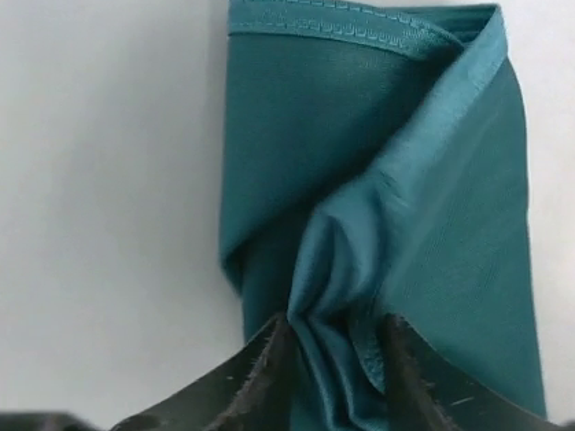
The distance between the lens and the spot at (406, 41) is 148 mm.
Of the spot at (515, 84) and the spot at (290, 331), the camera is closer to the spot at (290, 331).
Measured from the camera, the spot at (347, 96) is 149 mm away.
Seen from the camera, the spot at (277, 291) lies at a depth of 148 mm.
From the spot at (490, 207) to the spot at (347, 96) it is 57 mm.
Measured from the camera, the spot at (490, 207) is 161 mm away.
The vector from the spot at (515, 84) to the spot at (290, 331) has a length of 103 mm.
